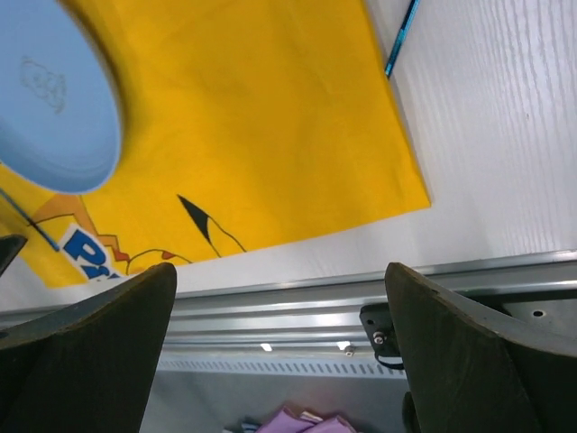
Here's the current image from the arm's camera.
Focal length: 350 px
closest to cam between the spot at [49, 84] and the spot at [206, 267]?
Looks like the spot at [49, 84].

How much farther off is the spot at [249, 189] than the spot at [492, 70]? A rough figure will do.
Roughly 11 centimeters.

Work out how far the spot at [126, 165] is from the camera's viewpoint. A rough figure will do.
Its depth is about 34 centimeters.

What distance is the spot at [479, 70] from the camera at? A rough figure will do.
The camera is 21 centimeters from the spot at [479, 70].

